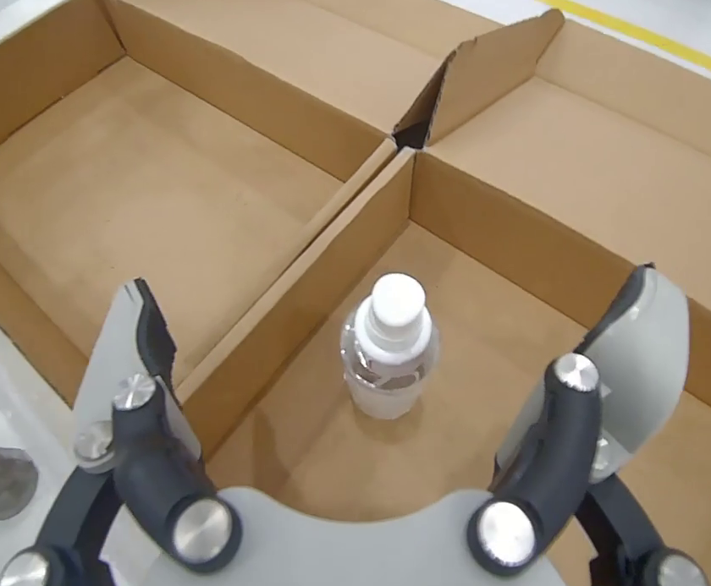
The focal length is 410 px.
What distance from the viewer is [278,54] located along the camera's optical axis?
0.915ft

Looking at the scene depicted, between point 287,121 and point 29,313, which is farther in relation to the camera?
point 287,121

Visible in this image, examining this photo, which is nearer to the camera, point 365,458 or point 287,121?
point 365,458

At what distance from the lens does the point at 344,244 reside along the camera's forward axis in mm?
220

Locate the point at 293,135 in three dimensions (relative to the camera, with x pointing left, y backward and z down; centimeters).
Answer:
(4.9, -29.6, -11.7)

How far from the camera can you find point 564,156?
0.25 m

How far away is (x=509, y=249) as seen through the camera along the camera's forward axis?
0.800 feet

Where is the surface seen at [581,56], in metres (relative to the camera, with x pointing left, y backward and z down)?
(-0.199, -0.329, -0.210)

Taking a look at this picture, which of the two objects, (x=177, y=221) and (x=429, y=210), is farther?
(x=177, y=221)

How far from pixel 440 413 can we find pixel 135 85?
376mm

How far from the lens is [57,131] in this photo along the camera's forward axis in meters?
0.34

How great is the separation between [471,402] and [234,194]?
8.60 inches

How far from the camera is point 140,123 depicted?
334 mm

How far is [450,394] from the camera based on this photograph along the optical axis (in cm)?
23.9

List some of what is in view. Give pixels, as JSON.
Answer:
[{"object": "small clear bottle", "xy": [388, 354]}]

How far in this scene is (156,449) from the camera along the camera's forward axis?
0.08 metres

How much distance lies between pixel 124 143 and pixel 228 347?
242mm

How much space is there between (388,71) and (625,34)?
1.53 m
